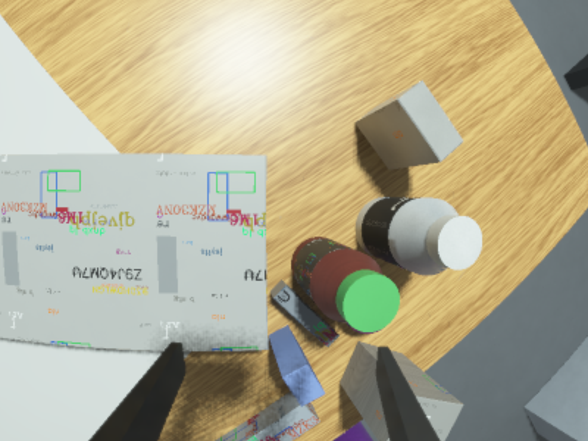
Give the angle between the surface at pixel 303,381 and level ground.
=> 0°.
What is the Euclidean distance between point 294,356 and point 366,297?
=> 8.5 cm.
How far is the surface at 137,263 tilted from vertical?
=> 90°.
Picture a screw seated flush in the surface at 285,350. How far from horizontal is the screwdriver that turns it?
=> 0°.
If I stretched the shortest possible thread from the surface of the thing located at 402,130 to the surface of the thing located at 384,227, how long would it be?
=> 2.2 cm.
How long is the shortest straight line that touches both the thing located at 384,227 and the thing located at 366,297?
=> 1.5 cm.
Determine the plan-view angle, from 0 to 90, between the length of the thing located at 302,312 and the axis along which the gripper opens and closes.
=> 46°.
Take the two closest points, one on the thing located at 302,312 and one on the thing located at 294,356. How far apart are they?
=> 1.0 cm.
